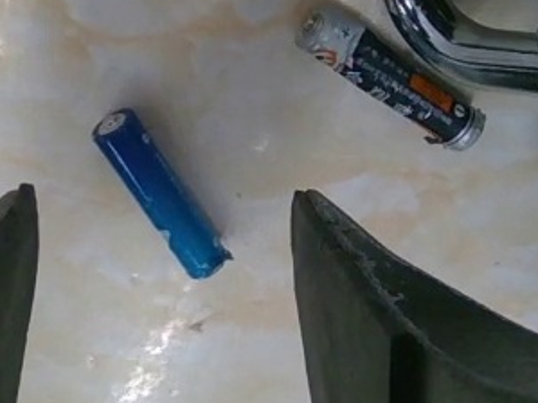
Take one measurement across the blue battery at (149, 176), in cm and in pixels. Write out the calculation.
Physical size ≈ 4.3 cm
Opposite edges: (106, 115), (215, 271)
Size in pixels = √((215 − 106)² + (271 − 115)²) = 190 px
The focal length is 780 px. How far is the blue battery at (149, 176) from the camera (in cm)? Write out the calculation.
Depth = focal length × physical size / size in pixels = 780 × 4.3 / 190 = 17.7 cm
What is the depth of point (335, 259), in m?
0.107
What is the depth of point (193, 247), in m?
0.171
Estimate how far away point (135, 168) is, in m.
0.163
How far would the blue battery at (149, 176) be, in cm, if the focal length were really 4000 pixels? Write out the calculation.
Depth = focal length × physical size / size in pixels = 4000 × 4.3 / 190 = 90.5 cm
